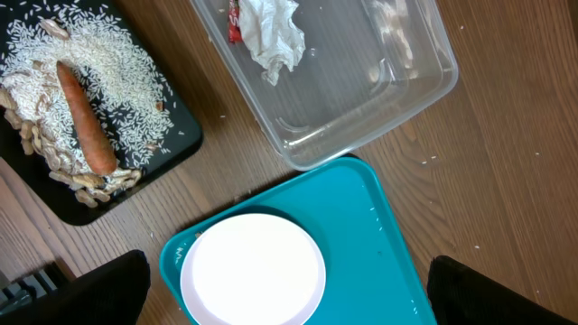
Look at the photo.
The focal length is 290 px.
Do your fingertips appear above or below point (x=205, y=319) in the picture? The fingertips appear above point (x=205, y=319) in the picture.
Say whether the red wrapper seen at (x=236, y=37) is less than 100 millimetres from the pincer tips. no
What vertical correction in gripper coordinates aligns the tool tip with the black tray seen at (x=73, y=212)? The TCP, moving up or down in the gripper frame to center on the black tray seen at (x=73, y=212), needs to go 127 millimetres down.
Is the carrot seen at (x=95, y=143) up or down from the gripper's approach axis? In the gripper's own frame, the vertical direction toward the carrot seen at (x=95, y=143) is down.
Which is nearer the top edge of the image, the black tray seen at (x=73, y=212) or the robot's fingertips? The black tray seen at (x=73, y=212) is nearer the top of the image than the robot's fingertips.
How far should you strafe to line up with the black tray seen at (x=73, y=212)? Roughly 251 millimetres left for the black tray seen at (x=73, y=212).
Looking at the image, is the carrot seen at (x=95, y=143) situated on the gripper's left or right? My answer: left.
